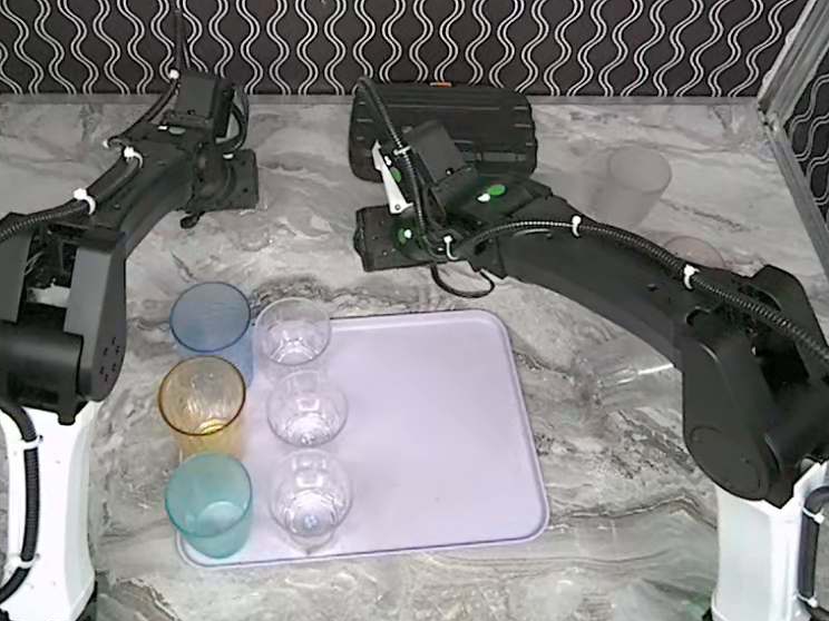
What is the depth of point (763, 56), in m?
1.196
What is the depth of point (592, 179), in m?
1.145
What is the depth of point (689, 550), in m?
0.835
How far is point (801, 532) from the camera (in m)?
0.579
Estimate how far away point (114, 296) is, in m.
0.595
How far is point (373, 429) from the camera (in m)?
0.907
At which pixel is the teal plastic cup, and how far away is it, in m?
(210, 501), 0.853 m
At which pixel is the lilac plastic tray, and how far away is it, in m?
(440, 450), 0.896 m
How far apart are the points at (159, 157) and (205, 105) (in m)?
0.127
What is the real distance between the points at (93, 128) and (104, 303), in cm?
65.5
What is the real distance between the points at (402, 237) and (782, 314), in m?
0.357
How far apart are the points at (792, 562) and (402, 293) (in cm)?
51.7
